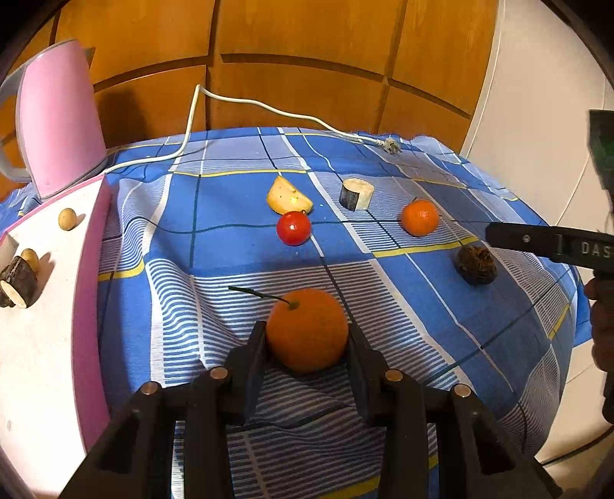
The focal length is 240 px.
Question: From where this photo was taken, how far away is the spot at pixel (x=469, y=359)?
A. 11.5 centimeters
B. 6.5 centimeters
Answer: A.

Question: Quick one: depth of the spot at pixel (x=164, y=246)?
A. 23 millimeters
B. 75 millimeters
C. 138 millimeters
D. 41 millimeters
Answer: C.

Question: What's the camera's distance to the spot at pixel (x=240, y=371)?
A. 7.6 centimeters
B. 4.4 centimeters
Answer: A.

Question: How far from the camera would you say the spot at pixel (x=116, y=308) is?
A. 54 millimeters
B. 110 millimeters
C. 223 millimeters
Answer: B.

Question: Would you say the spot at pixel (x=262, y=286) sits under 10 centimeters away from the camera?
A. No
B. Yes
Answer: A.

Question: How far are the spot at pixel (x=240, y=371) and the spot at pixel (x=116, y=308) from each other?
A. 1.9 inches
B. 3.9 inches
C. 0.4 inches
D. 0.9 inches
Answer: B.

